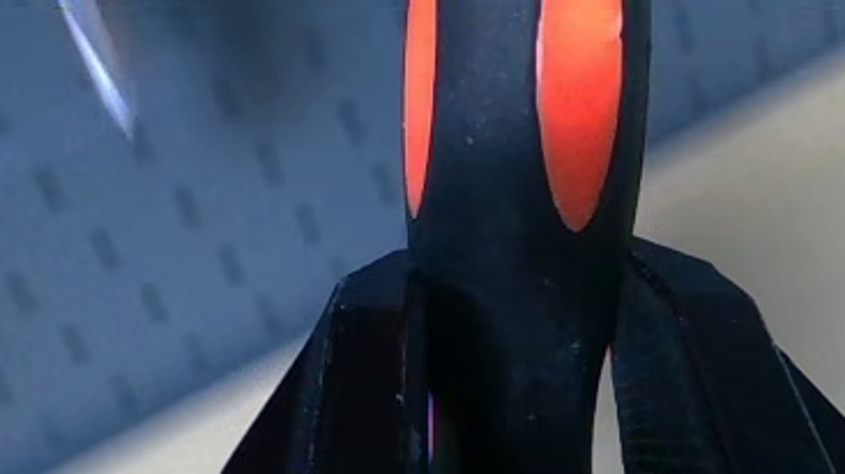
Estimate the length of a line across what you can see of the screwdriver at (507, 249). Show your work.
Actual size ≈ 2.2 cm
Edge pixels: (409, 245), (625, 254)
Apparent size = √((625 − 409)² + (254 − 245)²) = 216 px
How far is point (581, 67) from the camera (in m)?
0.084
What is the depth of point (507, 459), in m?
0.089
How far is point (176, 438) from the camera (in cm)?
29.3
